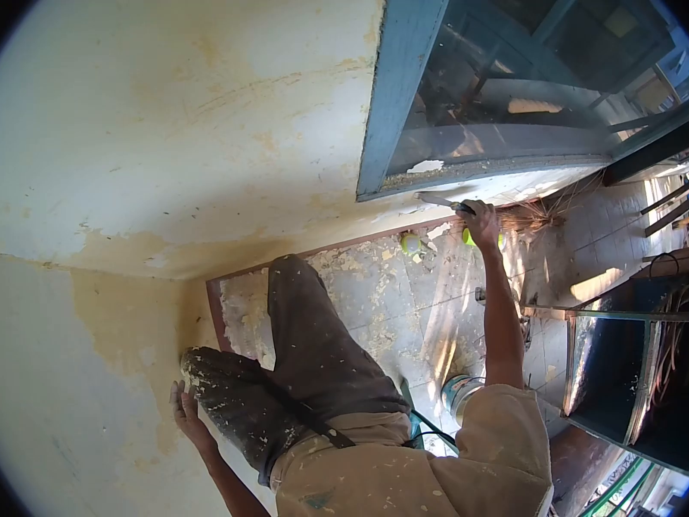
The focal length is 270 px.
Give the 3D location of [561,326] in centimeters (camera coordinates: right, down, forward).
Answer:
(104.9, 32.7, 93.1)

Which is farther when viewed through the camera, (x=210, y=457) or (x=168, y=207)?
(x=210, y=457)

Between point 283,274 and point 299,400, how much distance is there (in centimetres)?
26.2

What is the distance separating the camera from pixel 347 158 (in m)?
0.32

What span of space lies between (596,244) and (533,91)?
955 mm

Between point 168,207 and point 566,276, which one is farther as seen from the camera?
point 566,276

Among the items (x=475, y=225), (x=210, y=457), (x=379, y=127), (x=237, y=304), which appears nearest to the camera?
(x=379, y=127)

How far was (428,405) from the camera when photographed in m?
0.90

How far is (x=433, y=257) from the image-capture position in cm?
98.1

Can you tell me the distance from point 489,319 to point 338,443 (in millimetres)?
333

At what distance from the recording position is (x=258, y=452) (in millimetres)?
399

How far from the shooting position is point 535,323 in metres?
0.93

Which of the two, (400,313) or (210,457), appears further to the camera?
(400,313)

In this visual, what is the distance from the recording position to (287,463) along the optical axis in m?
0.36

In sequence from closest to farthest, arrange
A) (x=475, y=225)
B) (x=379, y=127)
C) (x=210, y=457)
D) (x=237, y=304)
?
(x=379, y=127), (x=210, y=457), (x=475, y=225), (x=237, y=304)

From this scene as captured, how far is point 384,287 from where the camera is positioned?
0.96 meters

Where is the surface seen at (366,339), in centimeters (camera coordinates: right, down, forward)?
(8.1, 29.9, 94.2)

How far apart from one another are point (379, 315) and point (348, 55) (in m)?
0.89

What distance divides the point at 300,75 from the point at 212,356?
61.5cm

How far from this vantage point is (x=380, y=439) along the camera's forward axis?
36.4 cm

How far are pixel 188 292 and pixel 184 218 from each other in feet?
1.56

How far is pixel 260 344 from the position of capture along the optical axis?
919mm

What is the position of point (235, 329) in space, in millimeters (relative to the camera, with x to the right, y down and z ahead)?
(-393, 257, 875)
